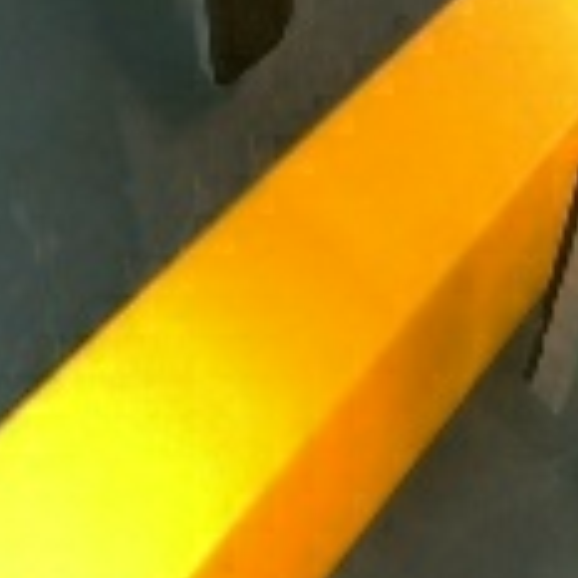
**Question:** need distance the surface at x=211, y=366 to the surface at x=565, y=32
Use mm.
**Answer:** approx. 93 mm

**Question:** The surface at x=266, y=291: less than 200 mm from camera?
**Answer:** yes

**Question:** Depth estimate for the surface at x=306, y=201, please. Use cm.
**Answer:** approx. 14.1 cm

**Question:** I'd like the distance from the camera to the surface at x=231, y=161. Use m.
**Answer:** approx. 0.184 m

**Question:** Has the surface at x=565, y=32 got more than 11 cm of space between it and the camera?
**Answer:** yes

